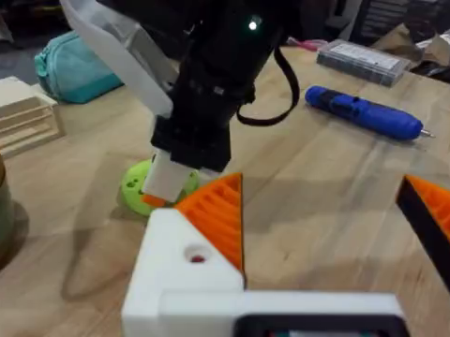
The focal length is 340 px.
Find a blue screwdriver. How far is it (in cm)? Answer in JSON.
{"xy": [377, 117], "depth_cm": 57.2}
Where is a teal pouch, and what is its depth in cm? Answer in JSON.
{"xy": [74, 75], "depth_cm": 53.8}
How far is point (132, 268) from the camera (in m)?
0.329
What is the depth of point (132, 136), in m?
0.505
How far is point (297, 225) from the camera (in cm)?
39.9
